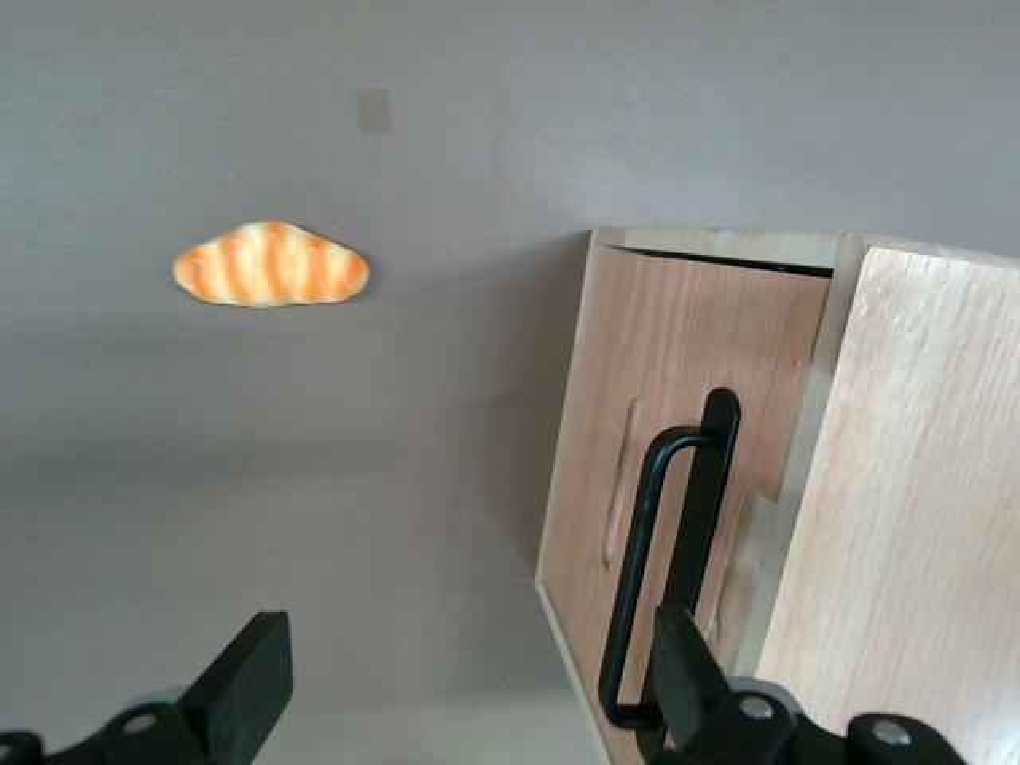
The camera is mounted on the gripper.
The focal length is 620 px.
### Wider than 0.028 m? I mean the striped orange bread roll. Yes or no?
yes

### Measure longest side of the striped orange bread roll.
~0.137 m

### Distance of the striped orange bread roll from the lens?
~0.447 m

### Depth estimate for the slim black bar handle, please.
~0.286 m

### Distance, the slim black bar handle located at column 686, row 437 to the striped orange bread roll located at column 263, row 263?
~0.328 m

